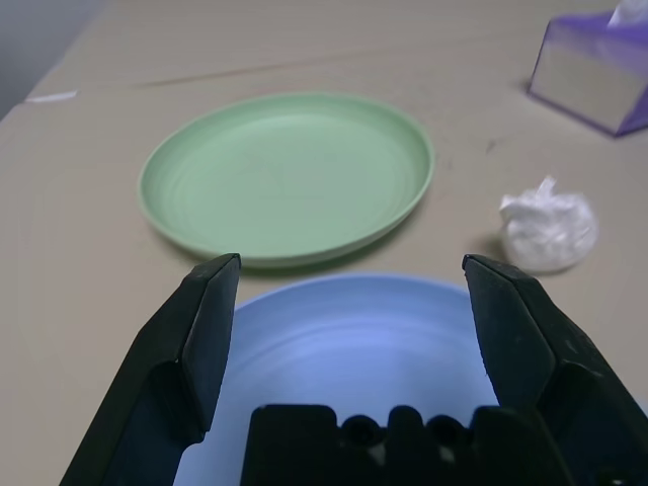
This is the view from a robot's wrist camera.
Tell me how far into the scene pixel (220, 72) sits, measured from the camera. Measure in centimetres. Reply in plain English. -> The camera is 45.7cm from pixel (220, 72).
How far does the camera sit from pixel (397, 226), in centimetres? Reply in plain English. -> Roughly 24.3cm from the viewpoint.
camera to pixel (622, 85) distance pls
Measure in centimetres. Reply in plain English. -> It's 28.3cm away.
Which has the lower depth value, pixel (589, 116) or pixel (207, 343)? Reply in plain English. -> Should be pixel (207, 343).
